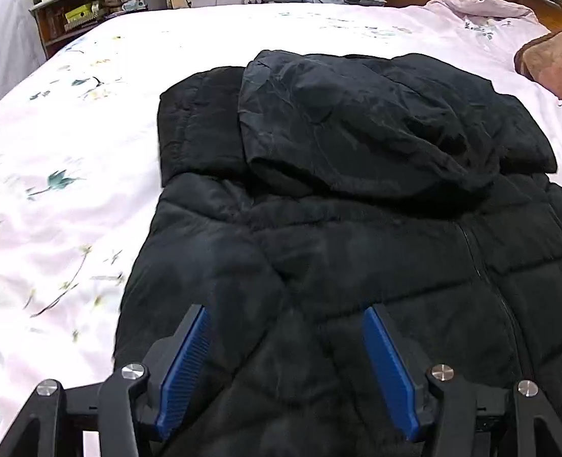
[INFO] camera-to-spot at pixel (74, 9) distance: 43.8 in.
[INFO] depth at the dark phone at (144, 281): No dark phone visible.
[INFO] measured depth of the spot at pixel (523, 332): 6.3 in.
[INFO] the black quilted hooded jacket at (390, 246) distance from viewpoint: 8.0 in.
